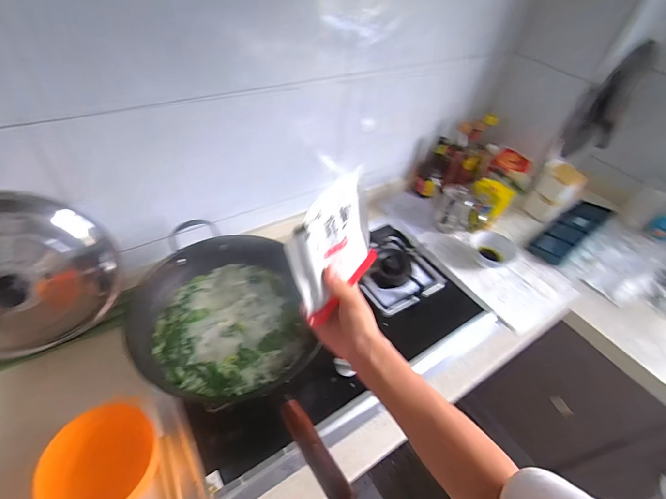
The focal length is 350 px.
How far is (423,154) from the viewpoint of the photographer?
1.127m

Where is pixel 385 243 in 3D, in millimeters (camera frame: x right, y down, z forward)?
(151, -17, 1003)

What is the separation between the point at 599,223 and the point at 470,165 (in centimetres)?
44.1

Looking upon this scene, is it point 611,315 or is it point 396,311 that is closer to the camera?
point 396,311

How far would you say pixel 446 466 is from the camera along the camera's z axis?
379 millimetres

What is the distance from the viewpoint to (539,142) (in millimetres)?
1054

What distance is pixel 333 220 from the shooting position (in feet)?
1.219

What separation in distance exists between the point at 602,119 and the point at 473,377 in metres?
0.888

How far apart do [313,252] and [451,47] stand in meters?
0.793

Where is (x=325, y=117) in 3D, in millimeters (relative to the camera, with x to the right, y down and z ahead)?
(-17, -315, 838)

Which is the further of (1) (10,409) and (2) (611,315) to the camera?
(2) (611,315)

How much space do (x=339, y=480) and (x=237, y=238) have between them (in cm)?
50.7

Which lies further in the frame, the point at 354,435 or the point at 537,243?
the point at 537,243

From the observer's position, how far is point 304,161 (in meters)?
0.866

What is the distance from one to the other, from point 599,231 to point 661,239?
0.194 metres

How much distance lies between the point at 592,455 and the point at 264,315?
1.130 m

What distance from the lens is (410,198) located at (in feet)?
3.820

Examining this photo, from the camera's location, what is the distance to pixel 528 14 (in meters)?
0.978

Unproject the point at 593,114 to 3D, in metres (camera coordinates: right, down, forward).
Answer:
(0.757, -0.392, 1.022)

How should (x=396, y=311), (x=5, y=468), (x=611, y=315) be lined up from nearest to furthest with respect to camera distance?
1. (x=5, y=468)
2. (x=396, y=311)
3. (x=611, y=315)

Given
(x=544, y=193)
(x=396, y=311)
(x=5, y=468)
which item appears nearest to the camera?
(x=5, y=468)

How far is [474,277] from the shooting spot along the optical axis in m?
0.963

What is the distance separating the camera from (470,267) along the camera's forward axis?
0.978m
